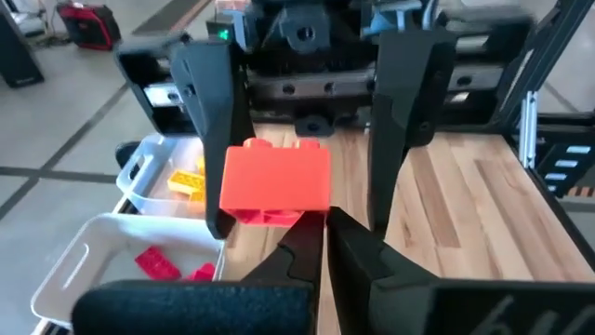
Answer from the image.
From the image, the width of the small orange-red studded plastic brick is estimated at 0.036 metres.
Between the small orange-red studded plastic brick and the white plastic bins, the one lying at greater depth is the white plastic bins.
The straight-line distance between the small orange-red studded plastic brick at pixel x=276, y=181 and the white plastic bins at pixel x=65, y=271 is 0.402 metres.
